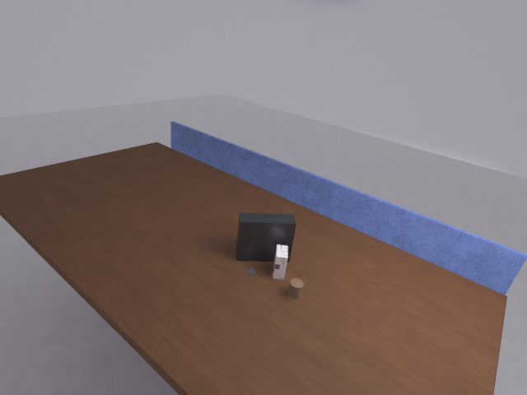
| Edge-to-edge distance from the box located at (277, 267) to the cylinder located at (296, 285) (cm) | 4 |
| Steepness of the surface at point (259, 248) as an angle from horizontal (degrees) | 90 |
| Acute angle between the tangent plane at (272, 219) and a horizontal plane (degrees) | 2 |
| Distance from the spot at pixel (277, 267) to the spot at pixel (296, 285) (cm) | 8 |
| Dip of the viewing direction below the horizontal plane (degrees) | 27 |
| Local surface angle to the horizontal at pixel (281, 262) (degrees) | 90 |
